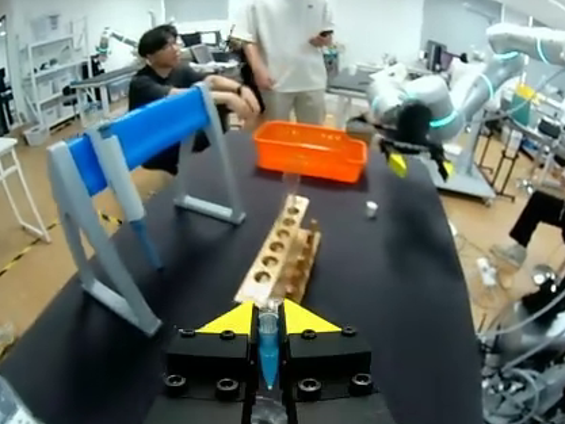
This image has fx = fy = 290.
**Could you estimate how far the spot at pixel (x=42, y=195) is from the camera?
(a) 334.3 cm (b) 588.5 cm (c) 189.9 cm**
c

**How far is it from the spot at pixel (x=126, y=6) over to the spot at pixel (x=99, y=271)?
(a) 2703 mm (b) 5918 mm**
b

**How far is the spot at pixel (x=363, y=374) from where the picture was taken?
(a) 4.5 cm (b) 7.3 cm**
b

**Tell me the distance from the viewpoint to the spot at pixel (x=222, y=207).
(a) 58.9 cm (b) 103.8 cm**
a

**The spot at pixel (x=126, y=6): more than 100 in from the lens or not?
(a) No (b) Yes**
b

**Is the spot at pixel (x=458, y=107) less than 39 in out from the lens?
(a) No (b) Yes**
b

